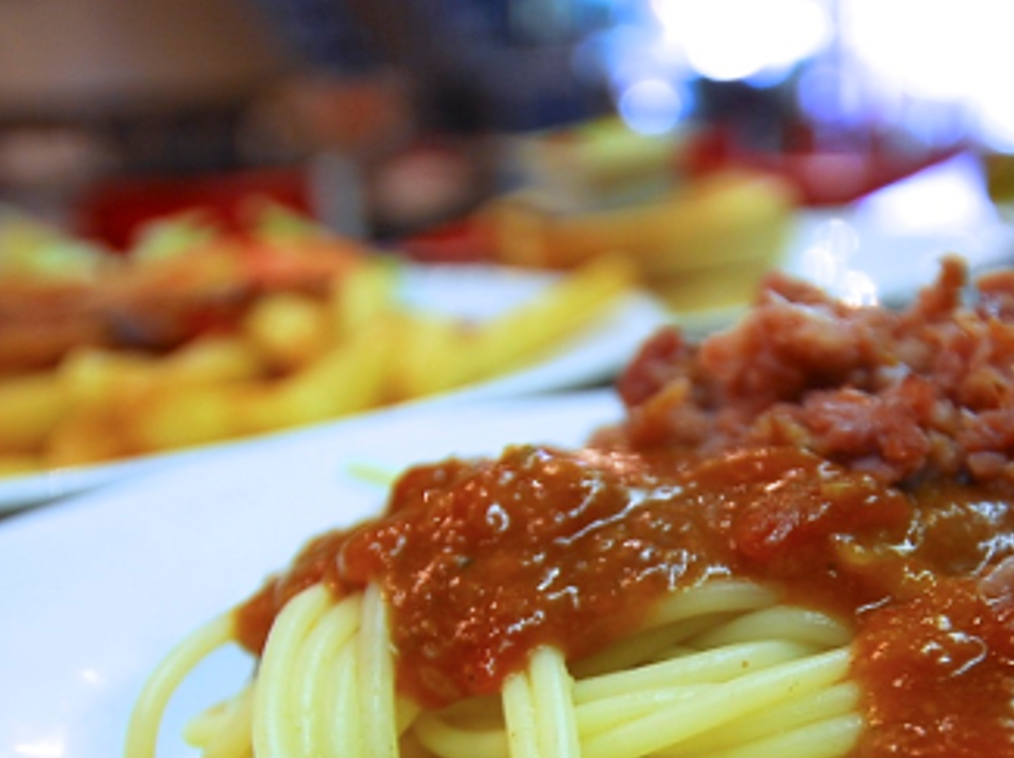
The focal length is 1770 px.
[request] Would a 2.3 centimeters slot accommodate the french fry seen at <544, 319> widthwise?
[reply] yes
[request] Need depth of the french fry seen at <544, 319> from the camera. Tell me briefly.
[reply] 35.8 centimeters, roughly.
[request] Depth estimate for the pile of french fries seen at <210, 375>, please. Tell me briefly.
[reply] About 34.3 centimeters from the camera.
